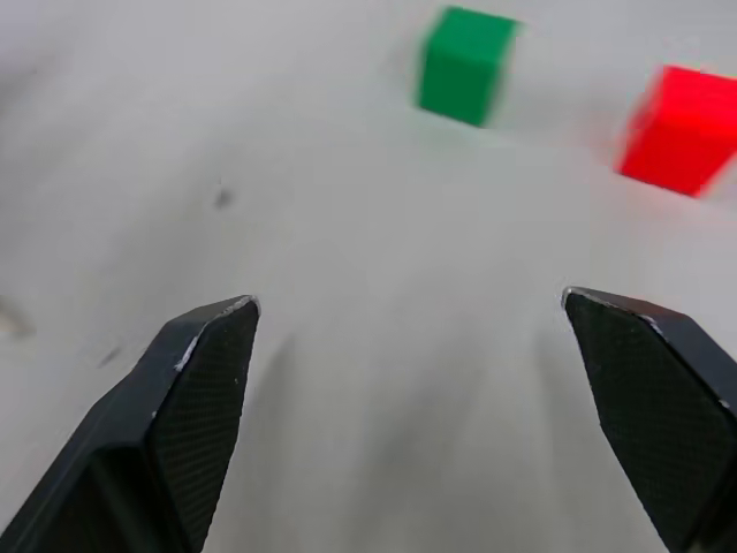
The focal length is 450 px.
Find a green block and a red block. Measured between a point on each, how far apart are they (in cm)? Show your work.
Green block: at (466, 48), depth ≈ 17.1 cm
Red block: at (682, 138), depth ≈ 15.4 cm
Difference in the image plane ≈ 8.1 cm
Depth difference = 17.1 - 15.4 = 1.7 cm
Distance = √(difference in the image plane² + depth difference²) = √(8.1² + 1.7²) = 8.3 cm
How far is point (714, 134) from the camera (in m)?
0.15
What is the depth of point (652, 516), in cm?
7.3
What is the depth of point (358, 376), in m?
0.13
